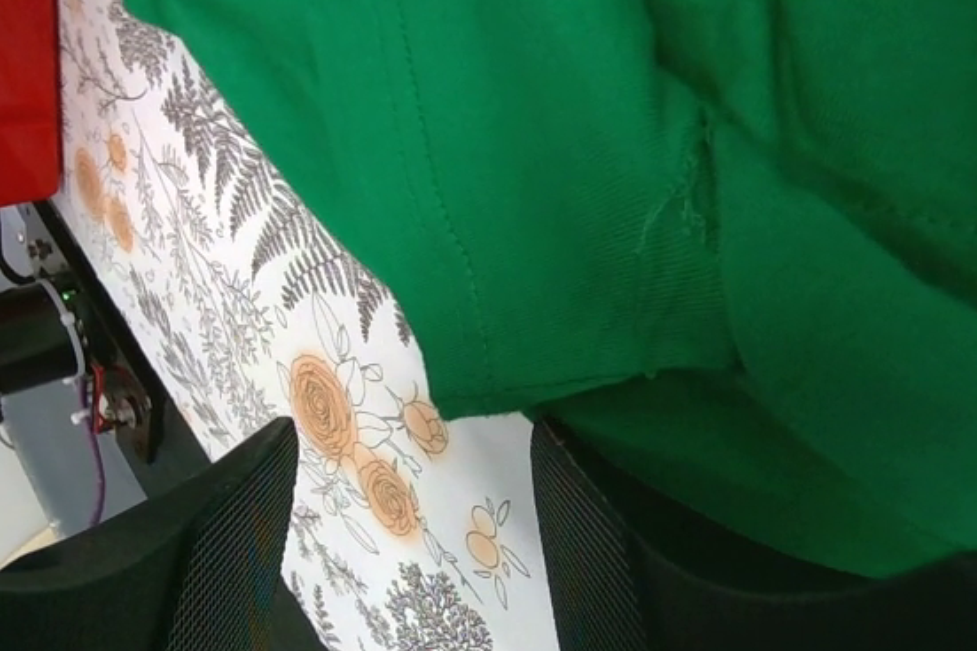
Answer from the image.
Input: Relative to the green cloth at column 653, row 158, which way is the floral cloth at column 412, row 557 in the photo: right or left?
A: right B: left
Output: B
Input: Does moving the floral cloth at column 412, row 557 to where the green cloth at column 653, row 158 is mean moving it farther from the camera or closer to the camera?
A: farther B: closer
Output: B
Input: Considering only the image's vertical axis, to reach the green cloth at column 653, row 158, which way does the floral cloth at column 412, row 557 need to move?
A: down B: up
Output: B
